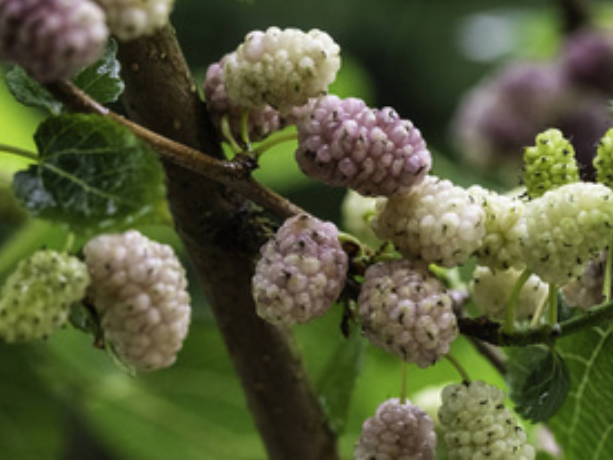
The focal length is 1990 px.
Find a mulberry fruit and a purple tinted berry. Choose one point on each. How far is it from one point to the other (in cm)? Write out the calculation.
Mulberry fruit: at (138, 298), depth ≈ 28.6 cm
Purple tinted berry: at (360, 147), depth ≈ 28.7 cm
Gap across the image ≈ 3.9 cm
Depth gap = 28.7 − 28.6 = 0.1 cm
Distance = √(gap across the image² + depth gap²) = √(3.9² + 0.1²) = 3.9 cm
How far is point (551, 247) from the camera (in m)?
0.283
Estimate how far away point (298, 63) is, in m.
0.288
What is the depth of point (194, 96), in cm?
30.2
